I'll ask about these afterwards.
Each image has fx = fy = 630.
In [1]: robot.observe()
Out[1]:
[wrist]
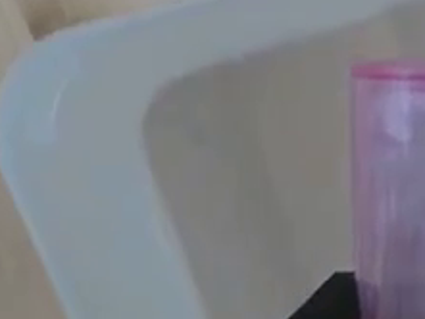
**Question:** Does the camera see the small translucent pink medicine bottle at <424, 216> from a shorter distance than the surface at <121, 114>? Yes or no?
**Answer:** Yes

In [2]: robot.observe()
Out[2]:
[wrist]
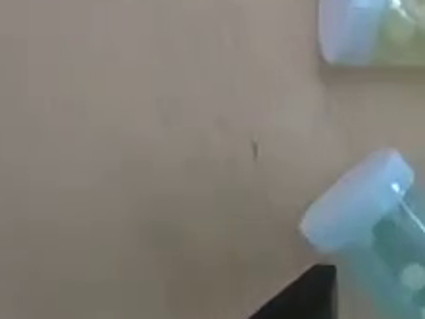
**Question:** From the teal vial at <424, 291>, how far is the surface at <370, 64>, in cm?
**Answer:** 5.2

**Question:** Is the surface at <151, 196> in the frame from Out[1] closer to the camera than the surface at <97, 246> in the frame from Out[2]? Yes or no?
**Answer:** No

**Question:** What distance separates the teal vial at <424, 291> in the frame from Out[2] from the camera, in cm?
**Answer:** 11.9

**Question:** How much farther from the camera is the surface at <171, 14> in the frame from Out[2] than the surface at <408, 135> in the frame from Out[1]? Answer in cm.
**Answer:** 6.0

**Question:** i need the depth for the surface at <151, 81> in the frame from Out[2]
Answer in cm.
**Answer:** 14.2

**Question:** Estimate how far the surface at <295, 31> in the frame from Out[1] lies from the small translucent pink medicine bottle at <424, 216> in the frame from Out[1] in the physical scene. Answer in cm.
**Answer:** 10.2

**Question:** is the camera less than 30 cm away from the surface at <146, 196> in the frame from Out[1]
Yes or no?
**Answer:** Yes

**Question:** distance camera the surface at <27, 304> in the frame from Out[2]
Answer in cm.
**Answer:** 13.9

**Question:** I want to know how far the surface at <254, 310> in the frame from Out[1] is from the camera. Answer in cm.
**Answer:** 18.3

